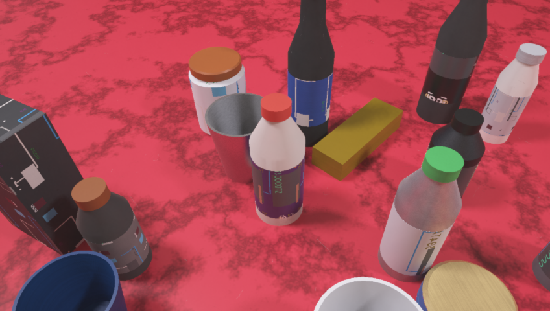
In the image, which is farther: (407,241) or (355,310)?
(407,241)

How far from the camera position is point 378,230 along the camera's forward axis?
45.2 centimetres

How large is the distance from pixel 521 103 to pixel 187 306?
48.7cm

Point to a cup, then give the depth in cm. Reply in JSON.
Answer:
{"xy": [236, 122], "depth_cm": 51.7}

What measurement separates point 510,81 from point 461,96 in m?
0.07

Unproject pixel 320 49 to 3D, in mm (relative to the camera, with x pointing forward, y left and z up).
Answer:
(454, -54, 127)

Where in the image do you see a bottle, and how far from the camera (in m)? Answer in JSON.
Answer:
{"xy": [111, 227], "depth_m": 0.355}

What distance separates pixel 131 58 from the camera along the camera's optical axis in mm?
753

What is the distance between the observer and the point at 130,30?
2.754 feet

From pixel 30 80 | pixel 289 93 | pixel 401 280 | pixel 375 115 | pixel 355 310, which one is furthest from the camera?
pixel 30 80

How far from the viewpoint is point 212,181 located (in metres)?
0.52

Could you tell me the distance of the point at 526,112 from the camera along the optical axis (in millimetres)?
601

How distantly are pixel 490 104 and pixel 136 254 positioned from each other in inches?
19.56

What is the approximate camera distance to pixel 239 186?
506mm

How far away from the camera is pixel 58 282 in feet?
1.17

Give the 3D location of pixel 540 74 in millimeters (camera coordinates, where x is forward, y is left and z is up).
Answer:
(674, -474, 144)

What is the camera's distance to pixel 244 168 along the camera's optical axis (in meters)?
0.48

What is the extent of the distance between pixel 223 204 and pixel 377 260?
0.20 meters

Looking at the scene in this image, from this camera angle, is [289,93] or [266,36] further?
[266,36]
